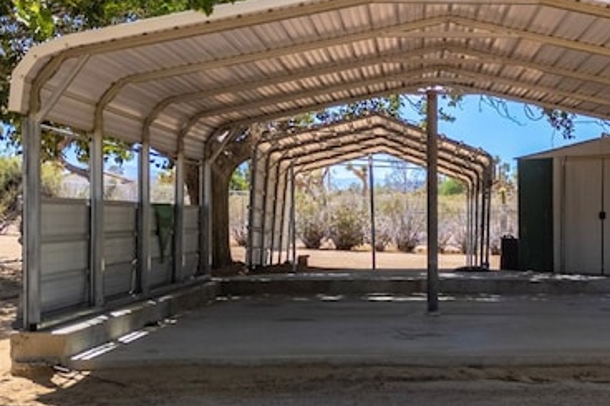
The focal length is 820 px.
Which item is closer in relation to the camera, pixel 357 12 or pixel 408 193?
pixel 357 12

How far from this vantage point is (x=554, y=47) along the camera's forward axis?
903 cm

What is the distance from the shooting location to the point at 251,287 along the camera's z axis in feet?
44.8

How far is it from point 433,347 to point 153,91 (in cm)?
463

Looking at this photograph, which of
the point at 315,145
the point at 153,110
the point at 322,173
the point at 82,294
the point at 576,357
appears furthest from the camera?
the point at 322,173

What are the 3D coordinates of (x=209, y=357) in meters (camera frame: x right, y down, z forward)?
(-0.86, 1.41, 7.55)

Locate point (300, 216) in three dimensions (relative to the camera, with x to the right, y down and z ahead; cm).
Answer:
(-12, 44, 2672)

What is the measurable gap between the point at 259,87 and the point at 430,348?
4452 mm

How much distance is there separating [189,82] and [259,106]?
2.20 metres

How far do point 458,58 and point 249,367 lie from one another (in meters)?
5.36

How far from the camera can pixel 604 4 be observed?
22.4ft

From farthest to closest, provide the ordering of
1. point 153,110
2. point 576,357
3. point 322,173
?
1. point 322,173
2. point 153,110
3. point 576,357

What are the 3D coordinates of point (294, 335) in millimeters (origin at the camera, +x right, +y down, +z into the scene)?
(-113, 1437, 8857)

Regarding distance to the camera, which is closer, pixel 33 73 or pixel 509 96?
pixel 33 73

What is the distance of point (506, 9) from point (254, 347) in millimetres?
4126

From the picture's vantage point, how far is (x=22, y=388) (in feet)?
23.3

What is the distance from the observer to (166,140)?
11.7m

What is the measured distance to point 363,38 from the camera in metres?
8.81

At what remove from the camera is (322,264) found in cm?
1986

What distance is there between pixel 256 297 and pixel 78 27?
15.9 ft

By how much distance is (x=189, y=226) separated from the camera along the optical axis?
12.7 meters

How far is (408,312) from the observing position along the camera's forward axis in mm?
10892

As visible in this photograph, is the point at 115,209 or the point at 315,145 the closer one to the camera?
the point at 115,209
